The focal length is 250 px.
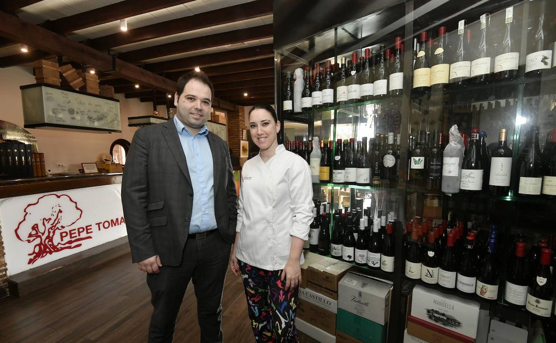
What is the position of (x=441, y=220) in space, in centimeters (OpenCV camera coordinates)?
(107, 32, 164)

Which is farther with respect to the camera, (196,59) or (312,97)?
(196,59)

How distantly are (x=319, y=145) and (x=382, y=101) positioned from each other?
62 centimetres

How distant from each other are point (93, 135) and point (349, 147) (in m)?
7.12

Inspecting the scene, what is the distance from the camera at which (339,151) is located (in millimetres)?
1903

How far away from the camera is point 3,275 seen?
2.47m

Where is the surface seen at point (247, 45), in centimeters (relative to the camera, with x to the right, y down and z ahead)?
(-57, -234, 465)

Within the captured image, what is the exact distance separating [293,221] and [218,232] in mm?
473

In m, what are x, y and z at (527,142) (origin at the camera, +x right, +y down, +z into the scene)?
(1.23, -0.14, 1.23)

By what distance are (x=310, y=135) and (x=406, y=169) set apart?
2.92 ft

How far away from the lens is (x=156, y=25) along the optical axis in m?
3.70

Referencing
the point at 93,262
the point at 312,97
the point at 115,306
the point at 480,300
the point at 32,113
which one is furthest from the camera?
the point at 32,113

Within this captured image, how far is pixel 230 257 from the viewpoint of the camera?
1.73m

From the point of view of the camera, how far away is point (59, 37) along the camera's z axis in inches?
144

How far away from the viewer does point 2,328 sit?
6.65 ft

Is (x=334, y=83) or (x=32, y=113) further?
(x=32, y=113)

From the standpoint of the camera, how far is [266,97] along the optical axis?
27.5ft

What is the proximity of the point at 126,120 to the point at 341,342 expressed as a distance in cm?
808

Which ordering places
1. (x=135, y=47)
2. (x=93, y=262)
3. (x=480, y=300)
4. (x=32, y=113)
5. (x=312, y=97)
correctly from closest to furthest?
(x=480, y=300) < (x=312, y=97) < (x=93, y=262) < (x=32, y=113) < (x=135, y=47)

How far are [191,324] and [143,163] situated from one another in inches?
60.9

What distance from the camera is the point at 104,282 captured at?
279cm

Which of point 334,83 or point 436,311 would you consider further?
point 334,83

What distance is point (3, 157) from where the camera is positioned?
3182 mm
